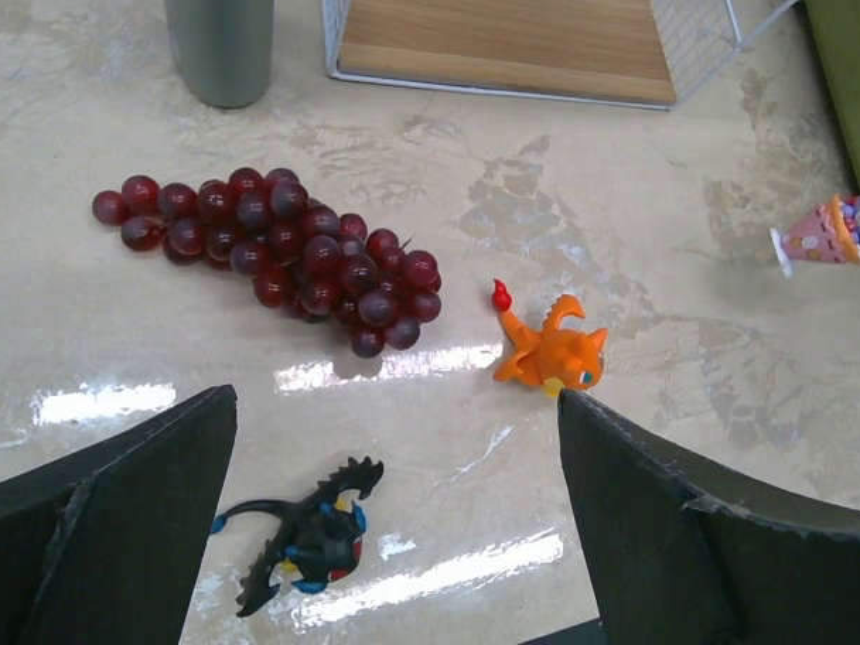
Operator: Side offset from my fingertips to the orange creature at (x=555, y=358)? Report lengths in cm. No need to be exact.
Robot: 9 centimetres right
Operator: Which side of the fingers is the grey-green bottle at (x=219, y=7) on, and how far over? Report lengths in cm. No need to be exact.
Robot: 10 centimetres left
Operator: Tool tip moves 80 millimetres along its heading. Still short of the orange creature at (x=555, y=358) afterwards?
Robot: yes
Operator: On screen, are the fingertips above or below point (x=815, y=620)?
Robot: above
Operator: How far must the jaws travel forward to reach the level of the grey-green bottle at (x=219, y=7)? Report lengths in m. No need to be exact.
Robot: 0.23 metres
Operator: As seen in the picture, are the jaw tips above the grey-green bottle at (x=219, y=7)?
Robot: no
